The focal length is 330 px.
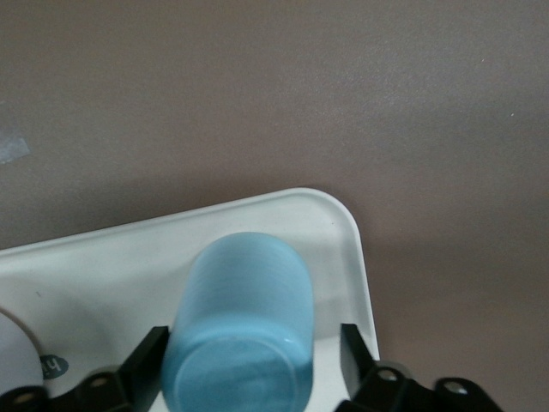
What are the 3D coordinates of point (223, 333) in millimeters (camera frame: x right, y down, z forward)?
(-19, 43, 115)

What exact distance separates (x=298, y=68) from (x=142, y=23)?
8.5 centimetres

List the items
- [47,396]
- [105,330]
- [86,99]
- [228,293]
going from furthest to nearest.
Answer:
[105,330]
[86,99]
[228,293]
[47,396]

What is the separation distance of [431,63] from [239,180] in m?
0.126

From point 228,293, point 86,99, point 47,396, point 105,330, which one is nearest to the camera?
point 47,396

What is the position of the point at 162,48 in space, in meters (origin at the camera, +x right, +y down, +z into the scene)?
(-0.061, -0.086, 0.176)

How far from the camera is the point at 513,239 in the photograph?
8.05 inches

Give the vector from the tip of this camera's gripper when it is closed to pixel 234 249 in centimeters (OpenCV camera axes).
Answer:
(-1.3, -4.1, 1.6)

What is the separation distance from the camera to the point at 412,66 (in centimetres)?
18.4

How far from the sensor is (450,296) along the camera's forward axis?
20.9 cm

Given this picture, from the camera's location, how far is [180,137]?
7.24 inches

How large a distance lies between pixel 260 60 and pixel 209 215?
9.0cm

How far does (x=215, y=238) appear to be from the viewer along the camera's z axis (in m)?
0.193

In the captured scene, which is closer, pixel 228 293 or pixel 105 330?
pixel 228 293

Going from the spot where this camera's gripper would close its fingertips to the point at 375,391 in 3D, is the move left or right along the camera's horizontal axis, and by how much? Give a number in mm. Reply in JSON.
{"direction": "right", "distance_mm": 40}

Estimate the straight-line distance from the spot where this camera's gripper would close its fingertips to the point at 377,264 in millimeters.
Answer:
86

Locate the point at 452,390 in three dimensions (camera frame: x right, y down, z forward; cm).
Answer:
(5.2, 5.4, 9.8)

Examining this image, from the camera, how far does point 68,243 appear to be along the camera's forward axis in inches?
7.44

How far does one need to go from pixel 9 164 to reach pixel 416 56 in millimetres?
233

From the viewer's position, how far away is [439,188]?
0.645ft

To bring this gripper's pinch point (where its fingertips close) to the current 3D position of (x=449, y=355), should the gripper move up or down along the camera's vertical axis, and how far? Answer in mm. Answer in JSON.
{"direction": "down", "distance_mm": 33}

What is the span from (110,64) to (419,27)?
0.169m

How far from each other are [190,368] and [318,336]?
0.359ft

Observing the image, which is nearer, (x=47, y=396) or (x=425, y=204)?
(x=47, y=396)

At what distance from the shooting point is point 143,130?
0.598 feet

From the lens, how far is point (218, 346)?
0.376 ft
